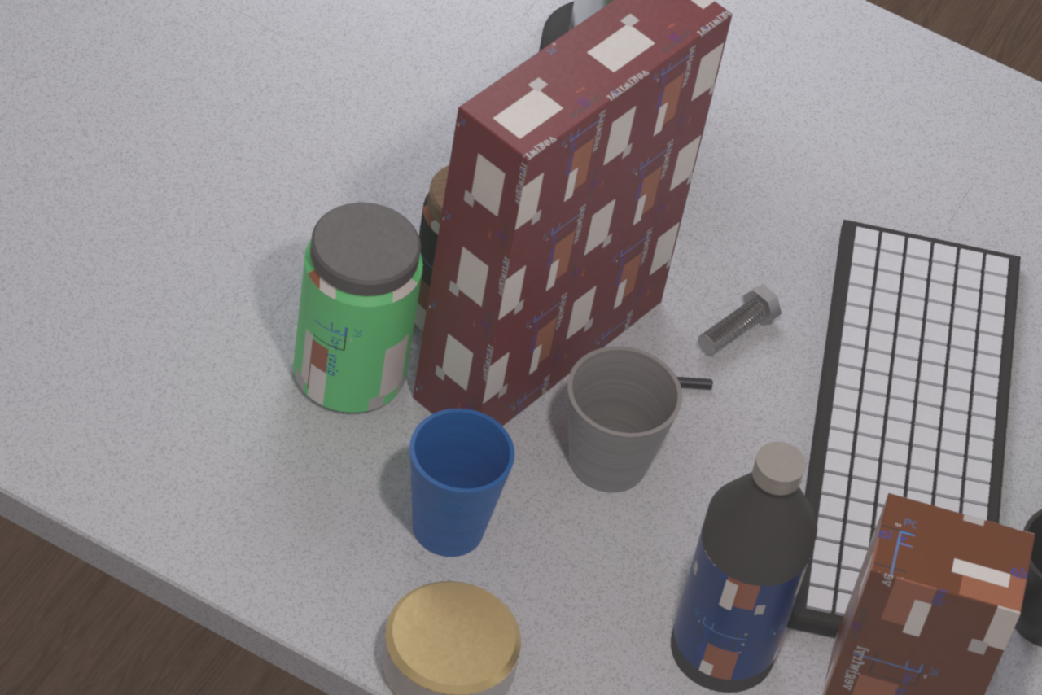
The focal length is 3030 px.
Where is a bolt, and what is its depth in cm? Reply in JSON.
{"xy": [742, 318], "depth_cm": 209.9}
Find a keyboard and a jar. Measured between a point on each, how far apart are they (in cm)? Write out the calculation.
Keyboard: pixel (904, 397), depth ≈ 207.3 cm
Jar: pixel (357, 307), depth ≈ 193.6 cm
Offset in the image plane ≈ 37.2 cm
Depth offset = 207.3 − 193.6 = 13.7 cm
Straight-line distance = √(offset in the image plane² + depth offset²) = √(37.2² + 13.7²) = 39.6 cm
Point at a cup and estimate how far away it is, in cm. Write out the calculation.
Position in the image: (619, 415)
Opposite edges: (623, 346), (626, 490)
Apparent span = √((626 − 623)² + (490 − 346)²) = 144 px
True span ≈ 9.5 cm
Distance = focal length × true span ÷ apparent span = 3030 × 9.5 ÷ 144 = 199.9 cm
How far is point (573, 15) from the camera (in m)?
2.213
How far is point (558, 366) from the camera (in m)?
2.046
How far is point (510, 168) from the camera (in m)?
1.821
